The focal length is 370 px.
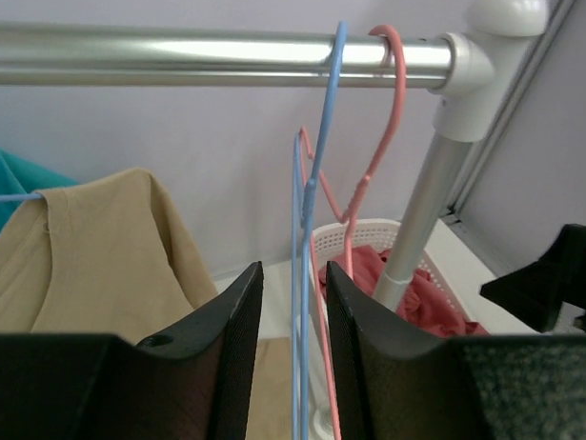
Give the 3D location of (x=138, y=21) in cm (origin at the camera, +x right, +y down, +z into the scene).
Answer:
(-16.1, -20.7, 39.0)

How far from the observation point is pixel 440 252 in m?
0.825

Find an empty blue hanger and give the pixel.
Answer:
[301,280]

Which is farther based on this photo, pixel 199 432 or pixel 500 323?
pixel 500 323

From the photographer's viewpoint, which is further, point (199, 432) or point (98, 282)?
point (98, 282)

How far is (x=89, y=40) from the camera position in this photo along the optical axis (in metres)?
0.123

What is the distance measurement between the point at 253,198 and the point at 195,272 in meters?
0.225

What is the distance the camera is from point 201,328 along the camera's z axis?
3.25 inches

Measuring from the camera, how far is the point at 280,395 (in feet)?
1.884

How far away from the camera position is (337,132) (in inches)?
24.32

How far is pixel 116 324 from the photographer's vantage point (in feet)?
1.151

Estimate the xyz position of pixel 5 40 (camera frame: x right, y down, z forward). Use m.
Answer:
(-0.091, -0.057, 0.118)

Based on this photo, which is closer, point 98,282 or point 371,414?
point 371,414

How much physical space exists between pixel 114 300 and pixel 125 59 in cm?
27.2

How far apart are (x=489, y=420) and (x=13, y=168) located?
1.518ft

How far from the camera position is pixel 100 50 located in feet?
0.406

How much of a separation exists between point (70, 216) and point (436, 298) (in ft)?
1.835

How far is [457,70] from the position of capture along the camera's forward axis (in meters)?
0.151
